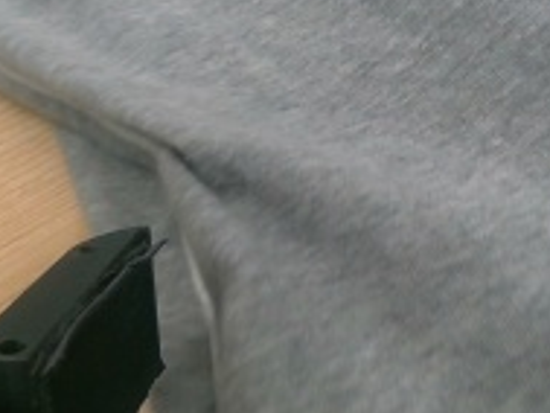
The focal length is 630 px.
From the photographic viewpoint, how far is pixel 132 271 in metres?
0.09

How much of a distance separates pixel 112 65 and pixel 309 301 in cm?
6.8

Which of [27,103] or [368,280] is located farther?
[27,103]

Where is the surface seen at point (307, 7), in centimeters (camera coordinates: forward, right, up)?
(11.9, 0.6, 3.7)

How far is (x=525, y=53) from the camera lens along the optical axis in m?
0.10

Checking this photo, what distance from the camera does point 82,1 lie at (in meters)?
0.15

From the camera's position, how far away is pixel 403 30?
0.11 meters

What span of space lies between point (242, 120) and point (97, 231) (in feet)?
0.14

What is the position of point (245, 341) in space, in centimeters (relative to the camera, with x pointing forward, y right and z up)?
(9.2, -0.4, -2.0)

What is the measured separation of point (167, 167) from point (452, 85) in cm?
5.0

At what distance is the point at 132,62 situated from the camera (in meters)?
0.13

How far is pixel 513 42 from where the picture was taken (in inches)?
3.97

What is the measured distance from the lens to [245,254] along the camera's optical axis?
0.319ft

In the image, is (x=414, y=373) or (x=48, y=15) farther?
(x=48, y=15)

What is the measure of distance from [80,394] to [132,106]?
0.190ft

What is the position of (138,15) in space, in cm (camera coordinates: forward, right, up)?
(14.0, -2.9, 4.1)

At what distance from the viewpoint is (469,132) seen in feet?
0.33

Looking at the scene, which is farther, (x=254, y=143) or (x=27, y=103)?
(x=27, y=103)

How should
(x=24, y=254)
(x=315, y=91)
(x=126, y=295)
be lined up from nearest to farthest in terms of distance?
(x=126, y=295) < (x=315, y=91) < (x=24, y=254)

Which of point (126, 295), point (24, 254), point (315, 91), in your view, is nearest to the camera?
point (126, 295)

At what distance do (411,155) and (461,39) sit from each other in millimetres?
23

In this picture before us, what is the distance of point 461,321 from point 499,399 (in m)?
0.01

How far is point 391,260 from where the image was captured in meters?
0.09
